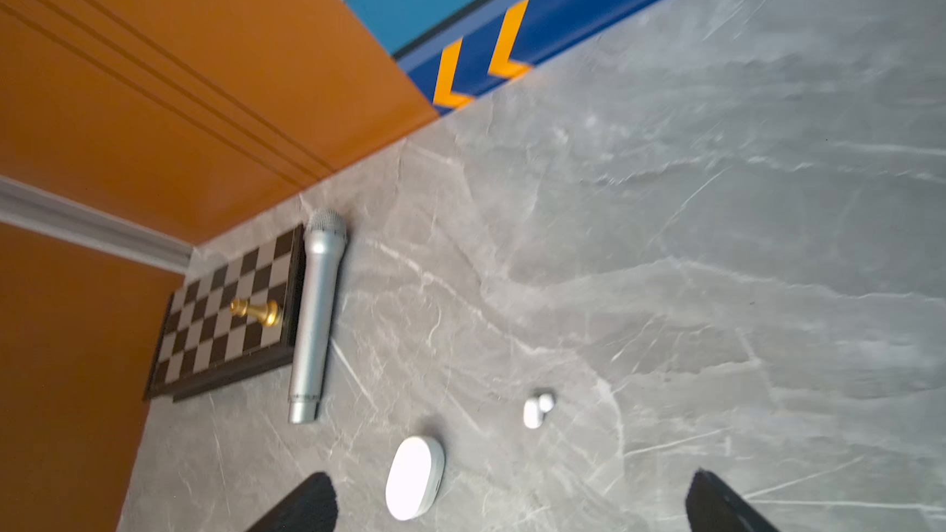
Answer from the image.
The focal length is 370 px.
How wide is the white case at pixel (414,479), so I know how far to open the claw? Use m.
About 0.046 metres.

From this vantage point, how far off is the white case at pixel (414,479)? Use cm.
About 30.1 centimetres from the camera.

